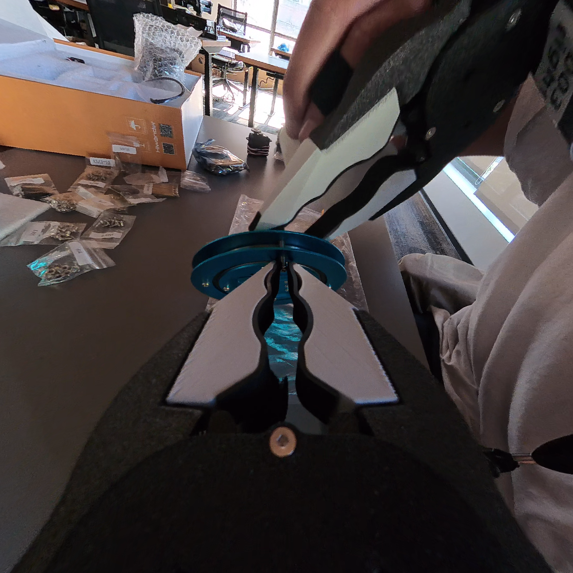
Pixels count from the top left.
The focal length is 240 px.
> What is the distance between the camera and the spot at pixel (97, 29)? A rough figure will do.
62 inches
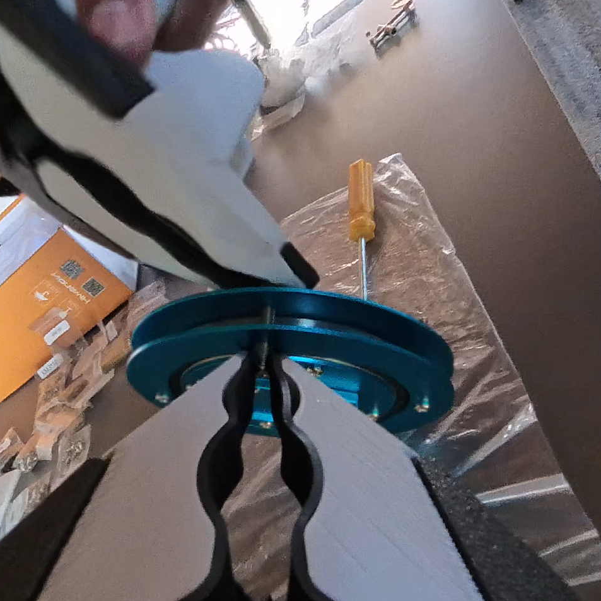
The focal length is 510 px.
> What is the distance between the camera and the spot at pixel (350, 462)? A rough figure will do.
4 inches
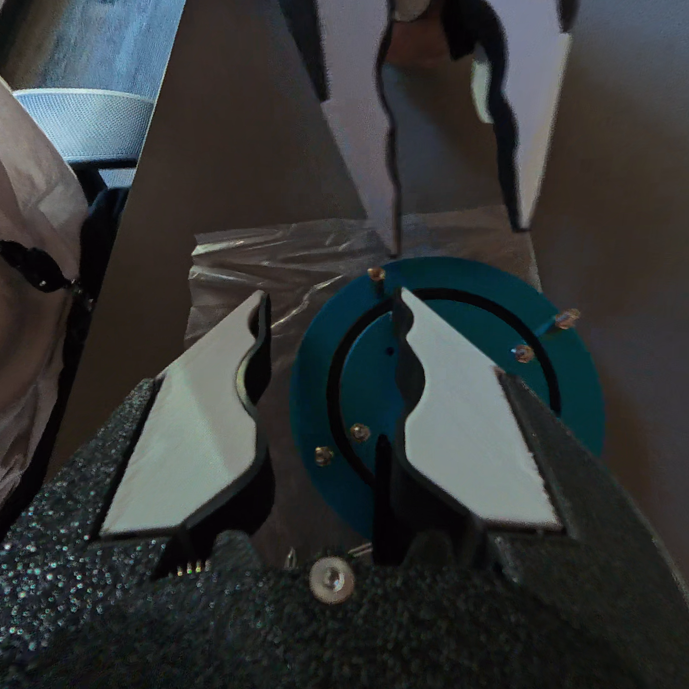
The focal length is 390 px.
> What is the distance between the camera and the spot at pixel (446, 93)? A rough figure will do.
9 inches
